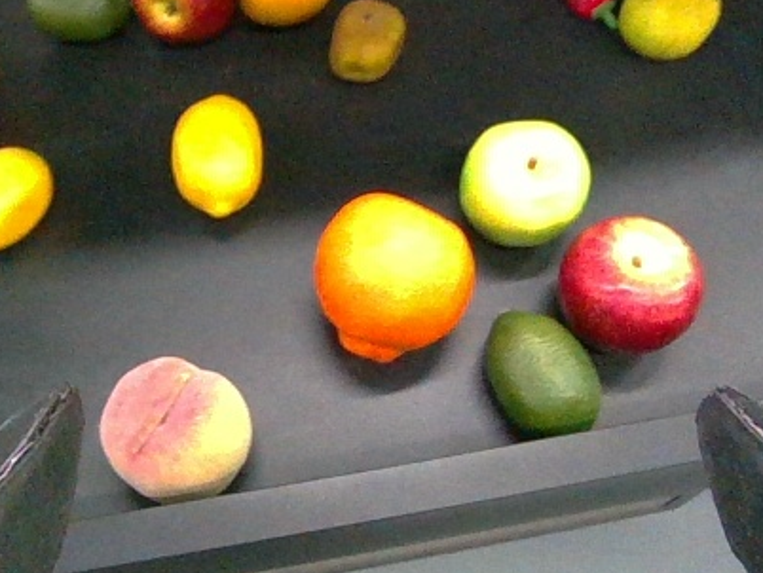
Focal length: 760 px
Someone wants to drag the large orange-yellow fruit seen at (391, 272) to the lemon. Do they drag it right or left in the picture? -> left
Compared to the large orange-yellow fruit seen at (391, 272), which way vertically is the lemon in the image, down or up? -> up
In the direction the gripper is pointing, would moving 0.7 m take the fingertips beyond the large orange-yellow fruit seen at (391, 272)? -> yes
